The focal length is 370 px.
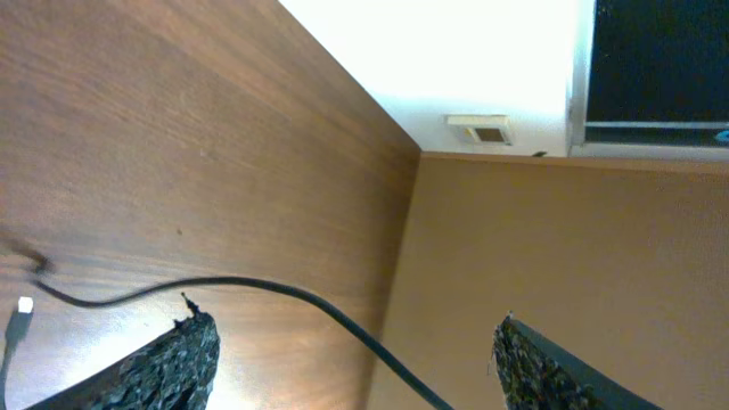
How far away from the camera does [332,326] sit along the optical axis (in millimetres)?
762

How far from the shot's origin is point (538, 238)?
0.85 meters

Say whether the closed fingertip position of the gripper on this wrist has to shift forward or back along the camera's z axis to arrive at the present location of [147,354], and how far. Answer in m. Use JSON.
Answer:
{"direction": "back", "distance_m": 0.026}

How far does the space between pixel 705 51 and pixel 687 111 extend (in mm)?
190

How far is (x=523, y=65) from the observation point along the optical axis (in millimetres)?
562

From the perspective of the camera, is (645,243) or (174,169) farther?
(645,243)

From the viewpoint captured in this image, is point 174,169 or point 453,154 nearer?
point 174,169

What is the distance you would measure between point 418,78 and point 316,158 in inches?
9.28

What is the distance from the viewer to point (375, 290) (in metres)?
0.91

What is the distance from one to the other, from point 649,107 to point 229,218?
30.89 inches

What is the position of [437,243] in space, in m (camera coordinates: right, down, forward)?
(0.190, 0.098, 0.968)

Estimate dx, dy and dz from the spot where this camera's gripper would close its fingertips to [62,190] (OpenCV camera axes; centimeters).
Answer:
(-28.0, -4.7, 24.3)

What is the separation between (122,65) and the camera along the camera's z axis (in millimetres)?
369

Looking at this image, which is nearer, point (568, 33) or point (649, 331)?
point (568, 33)

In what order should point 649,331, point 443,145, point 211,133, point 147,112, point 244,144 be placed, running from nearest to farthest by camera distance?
point 147,112, point 211,133, point 244,144, point 649,331, point 443,145

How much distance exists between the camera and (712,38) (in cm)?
51.4

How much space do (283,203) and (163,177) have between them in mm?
201

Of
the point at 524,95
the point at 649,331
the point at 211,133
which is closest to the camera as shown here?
the point at 211,133

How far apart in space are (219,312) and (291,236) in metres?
0.17

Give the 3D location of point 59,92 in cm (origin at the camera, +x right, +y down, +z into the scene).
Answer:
(-27.4, -10.1, 32.9)

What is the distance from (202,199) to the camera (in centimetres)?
46.7

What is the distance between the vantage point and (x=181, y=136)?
1.419ft

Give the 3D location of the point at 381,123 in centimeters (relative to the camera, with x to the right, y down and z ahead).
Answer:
(3.5, -18.3, 82.7)

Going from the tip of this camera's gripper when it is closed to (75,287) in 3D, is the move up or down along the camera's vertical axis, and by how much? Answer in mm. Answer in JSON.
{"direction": "down", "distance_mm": 47}

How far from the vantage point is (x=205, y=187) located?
46.8 centimetres

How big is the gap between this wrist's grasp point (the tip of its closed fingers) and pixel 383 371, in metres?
0.95

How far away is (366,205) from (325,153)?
0.19 m
